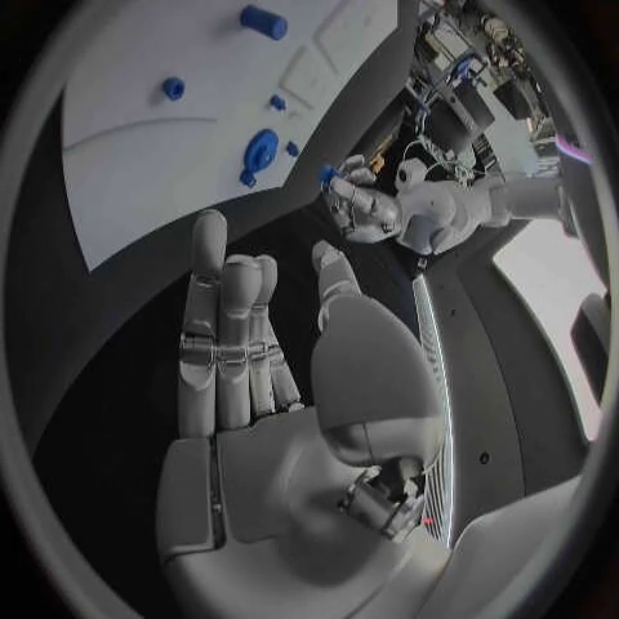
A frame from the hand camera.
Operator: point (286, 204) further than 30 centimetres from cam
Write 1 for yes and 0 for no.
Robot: 1
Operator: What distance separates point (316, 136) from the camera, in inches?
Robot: Approximately 12.5 inches.
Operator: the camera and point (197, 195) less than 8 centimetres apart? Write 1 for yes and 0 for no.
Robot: 0
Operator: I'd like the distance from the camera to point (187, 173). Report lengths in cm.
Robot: Close to 14.5 centimetres.
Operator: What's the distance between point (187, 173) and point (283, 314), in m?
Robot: 0.614 metres or so.
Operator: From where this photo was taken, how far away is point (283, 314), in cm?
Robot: Maybe 74.2 centimetres.
